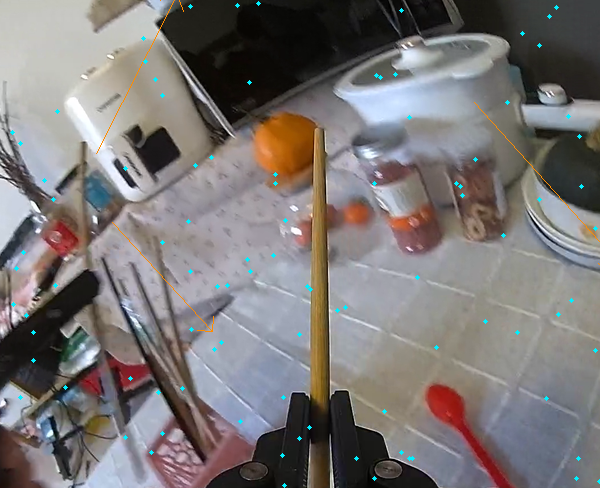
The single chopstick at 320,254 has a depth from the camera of 0.147 m.
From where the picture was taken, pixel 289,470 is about 0.073 m away.
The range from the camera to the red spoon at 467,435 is 0.217 m.
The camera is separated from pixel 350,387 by 0.309 m.
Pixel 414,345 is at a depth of 0.308 m.
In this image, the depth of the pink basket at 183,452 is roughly 0.259 m.
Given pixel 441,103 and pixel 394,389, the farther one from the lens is pixel 441,103.
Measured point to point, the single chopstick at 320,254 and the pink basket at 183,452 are 0.239 m apart.
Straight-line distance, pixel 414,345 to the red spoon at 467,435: 0.105 m.
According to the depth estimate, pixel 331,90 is 0.598 m from the camera.
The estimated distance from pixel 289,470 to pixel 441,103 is 0.359 m.
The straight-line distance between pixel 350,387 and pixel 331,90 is 0.508 m.
